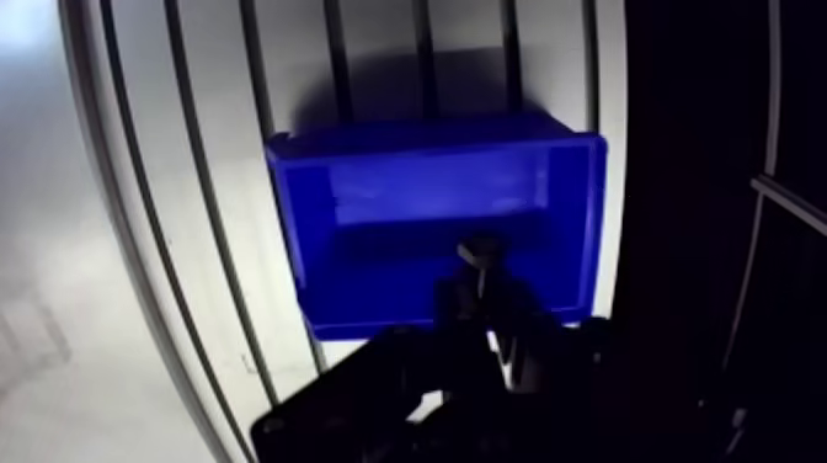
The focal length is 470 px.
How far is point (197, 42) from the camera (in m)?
0.252
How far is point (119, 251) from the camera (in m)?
0.307
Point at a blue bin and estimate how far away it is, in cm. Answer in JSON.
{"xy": [394, 187], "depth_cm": 28.9}
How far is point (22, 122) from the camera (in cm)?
26.2
